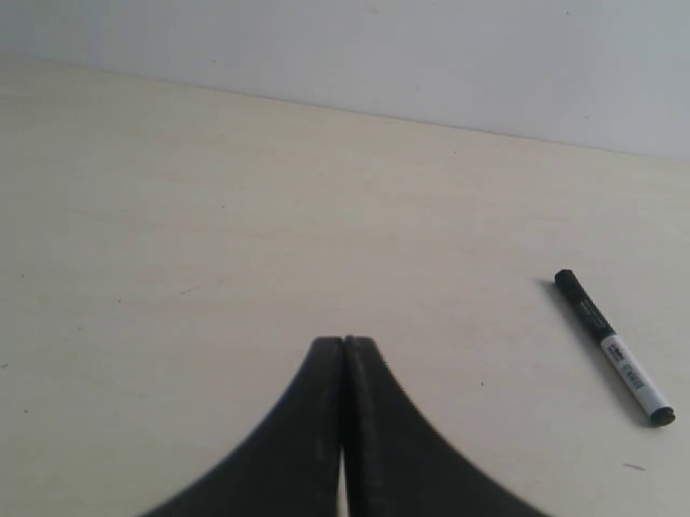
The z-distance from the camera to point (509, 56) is 26.4 inches.
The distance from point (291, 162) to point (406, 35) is 9.1 inches.
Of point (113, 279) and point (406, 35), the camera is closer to point (113, 279).
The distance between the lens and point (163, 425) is 11.3 inches.
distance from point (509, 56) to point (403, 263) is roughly 14.6 inches
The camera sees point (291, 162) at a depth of 21.7 inches.
